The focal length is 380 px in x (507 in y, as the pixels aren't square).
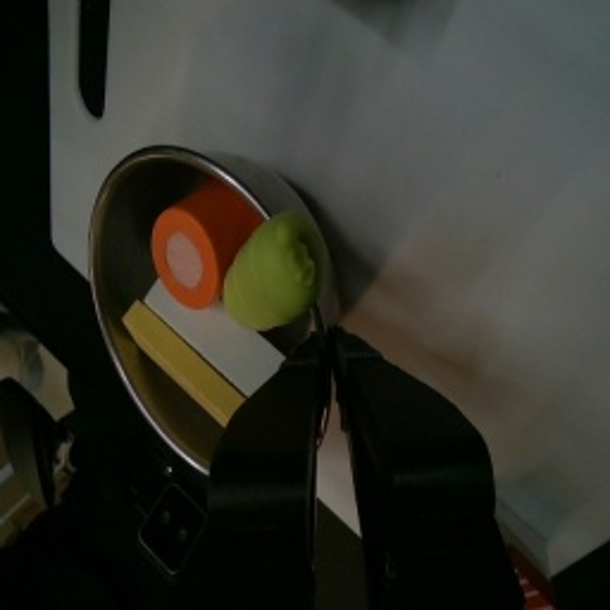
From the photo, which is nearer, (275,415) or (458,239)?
(275,415)

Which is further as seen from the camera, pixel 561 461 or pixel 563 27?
pixel 561 461

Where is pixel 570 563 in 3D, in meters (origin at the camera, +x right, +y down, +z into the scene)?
(0.134, 0.097, 0.186)

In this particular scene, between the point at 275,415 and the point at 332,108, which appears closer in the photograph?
the point at 275,415

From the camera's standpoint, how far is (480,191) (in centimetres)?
15.1

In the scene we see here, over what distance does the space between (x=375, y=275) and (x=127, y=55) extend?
0.552 ft

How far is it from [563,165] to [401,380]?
9.5 centimetres

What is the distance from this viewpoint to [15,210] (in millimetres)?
319

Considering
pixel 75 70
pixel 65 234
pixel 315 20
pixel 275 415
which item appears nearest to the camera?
pixel 275 415

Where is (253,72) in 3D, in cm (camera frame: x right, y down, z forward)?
(-2.4, -8.5, 18.0)

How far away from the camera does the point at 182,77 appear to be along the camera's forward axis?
19.9 centimetres

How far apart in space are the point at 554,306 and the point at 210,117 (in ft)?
0.579

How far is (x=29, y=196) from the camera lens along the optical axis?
0.302 m

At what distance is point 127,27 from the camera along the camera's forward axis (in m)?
0.205

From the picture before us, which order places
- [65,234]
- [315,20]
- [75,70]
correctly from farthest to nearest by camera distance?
[65,234]
[75,70]
[315,20]

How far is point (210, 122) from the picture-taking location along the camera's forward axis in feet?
0.657

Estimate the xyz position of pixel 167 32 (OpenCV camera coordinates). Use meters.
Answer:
(-0.072, -0.108, 0.195)

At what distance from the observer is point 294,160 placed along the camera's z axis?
7.27 inches

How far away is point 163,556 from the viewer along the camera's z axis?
12.36 inches

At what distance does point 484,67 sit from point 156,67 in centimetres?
16.7

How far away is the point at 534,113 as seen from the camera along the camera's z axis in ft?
0.443

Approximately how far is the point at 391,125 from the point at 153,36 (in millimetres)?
135

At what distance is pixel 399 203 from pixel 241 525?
0.129 metres
